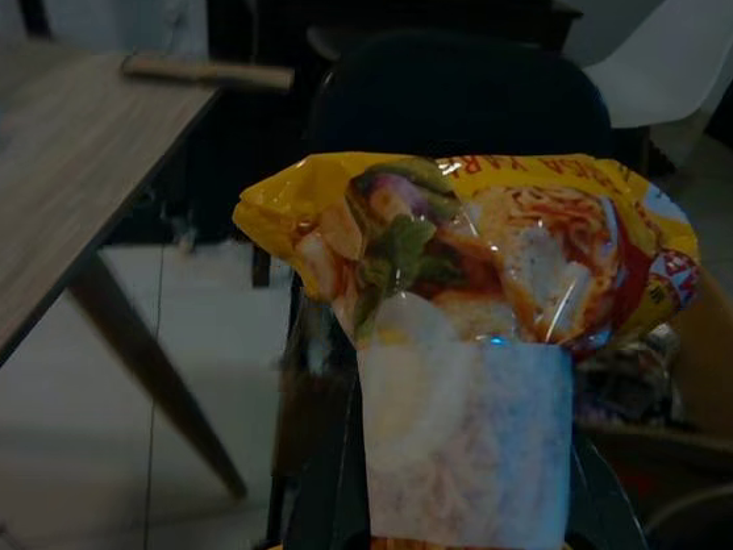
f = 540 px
In this image, which is closer: pixel (320, 263) or the white paper slip at pixel (463, 444)?
The white paper slip at pixel (463, 444), by the look of it.

Which object has the greater depth, pixel (429, 259) or pixel (262, 190)?
pixel (262, 190)

What's the as-the-crow-flies distance from the white paper slip at pixel (463, 444) to the yellow noodle packet at pixel (492, 241)? Roughly is fine.
The distance is about 25 mm.

How far away does the yellow noodle packet at pixel (492, 241) sit from the point where this was shot? Roughly is fine.
Around 68 mm.

Let me know the depth of pixel (527, 511). Roughly is fine.
I'd estimate 60 mm.

Please tell me the depth of pixel (123, 63) as seen from the camera. Roughly is fine.
I'd estimate 507 mm.

how far away is pixel (671, 304) from the camera in this shot
Roughly is fine.
That's 79 mm.

Would you say pixel (565, 529) lies more than 50 mm from where the camera is?
Yes.

